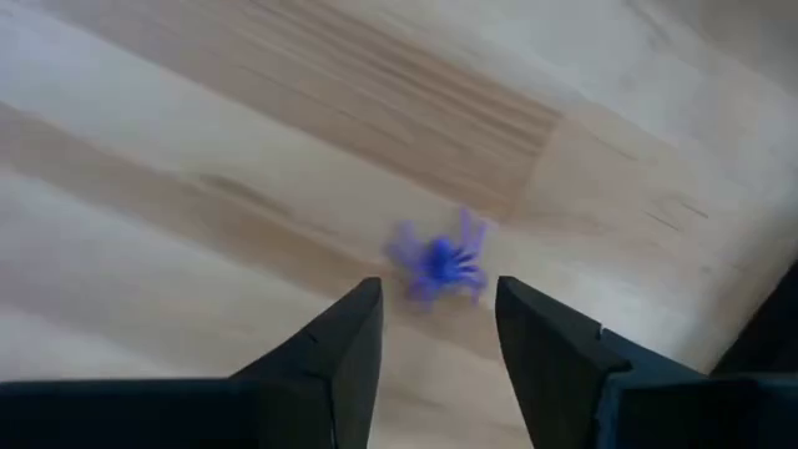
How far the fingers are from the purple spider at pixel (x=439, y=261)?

0.8 inches.

